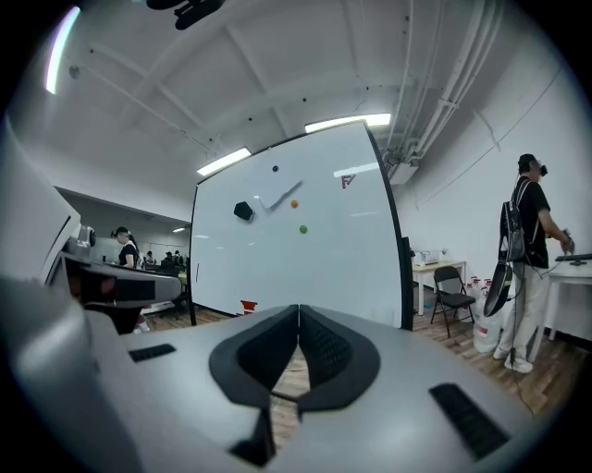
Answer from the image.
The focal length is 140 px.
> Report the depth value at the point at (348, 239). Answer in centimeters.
48.9 cm
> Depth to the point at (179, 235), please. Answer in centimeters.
493.0 cm
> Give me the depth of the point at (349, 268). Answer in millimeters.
473 mm
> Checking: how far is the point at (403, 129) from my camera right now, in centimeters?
212.5 cm
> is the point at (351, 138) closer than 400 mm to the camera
no
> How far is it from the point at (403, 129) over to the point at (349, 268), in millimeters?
3575 mm
